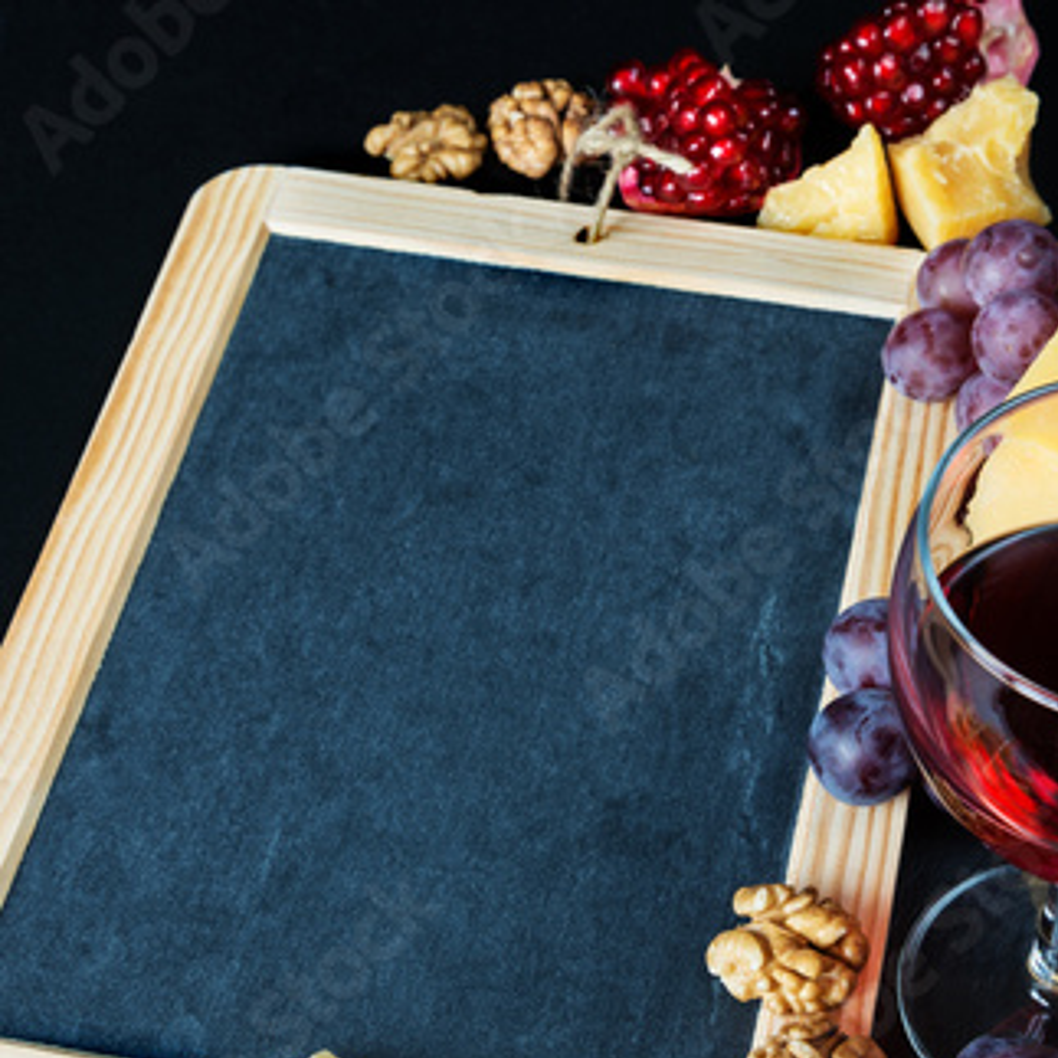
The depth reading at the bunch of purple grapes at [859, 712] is 655 mm.
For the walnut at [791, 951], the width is 33 mm.
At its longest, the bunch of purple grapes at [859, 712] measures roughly 44 mm.
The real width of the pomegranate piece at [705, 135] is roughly 54 mm.
